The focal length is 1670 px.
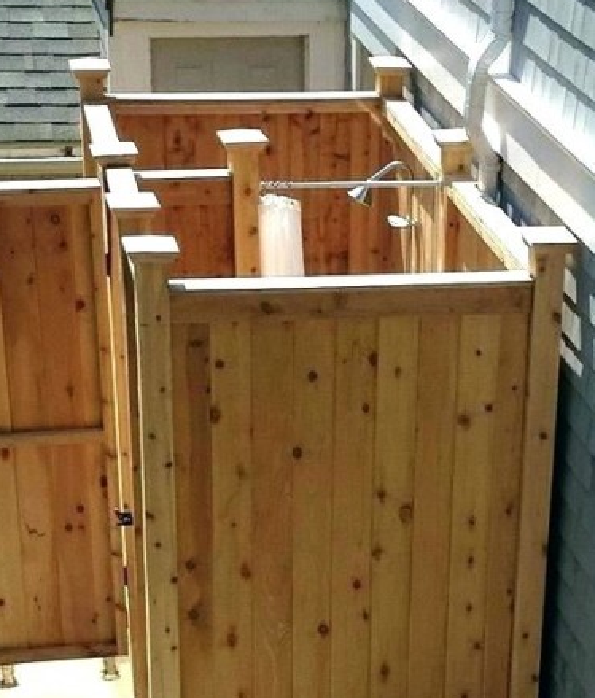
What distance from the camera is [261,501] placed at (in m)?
5.12

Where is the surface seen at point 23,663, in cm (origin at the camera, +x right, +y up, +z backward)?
(-108, -124, -659)

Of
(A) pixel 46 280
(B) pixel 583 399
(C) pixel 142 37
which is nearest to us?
(B) pixel 583 399

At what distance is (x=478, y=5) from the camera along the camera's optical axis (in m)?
6.01

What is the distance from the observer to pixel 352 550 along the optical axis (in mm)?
5217

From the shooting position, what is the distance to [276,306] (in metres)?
4.87

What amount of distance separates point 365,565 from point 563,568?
0.63m

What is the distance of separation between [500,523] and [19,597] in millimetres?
2044

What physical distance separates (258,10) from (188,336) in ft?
13.7

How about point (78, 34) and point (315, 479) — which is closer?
point (315, 479)

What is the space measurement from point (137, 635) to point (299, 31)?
409 centimetres

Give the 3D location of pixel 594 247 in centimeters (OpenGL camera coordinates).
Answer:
(84, 29, -475)

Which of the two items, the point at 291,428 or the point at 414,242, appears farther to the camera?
the point at 414,242

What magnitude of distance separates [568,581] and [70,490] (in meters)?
1.98

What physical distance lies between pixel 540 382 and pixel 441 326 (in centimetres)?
35

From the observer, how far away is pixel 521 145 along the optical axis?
213 inches

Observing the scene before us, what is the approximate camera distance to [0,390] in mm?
6033

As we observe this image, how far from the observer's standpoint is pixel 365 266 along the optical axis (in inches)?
285

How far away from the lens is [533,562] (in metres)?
5.26

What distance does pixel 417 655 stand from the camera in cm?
538

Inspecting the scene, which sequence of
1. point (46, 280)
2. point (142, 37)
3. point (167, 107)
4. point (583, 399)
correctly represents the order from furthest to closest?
point (142, 37) → point (167, 107) → point (46, 280) → point (583, 399)

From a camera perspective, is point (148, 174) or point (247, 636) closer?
point (247, 636)

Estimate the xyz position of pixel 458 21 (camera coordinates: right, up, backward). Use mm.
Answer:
(609, 1236, -6306)
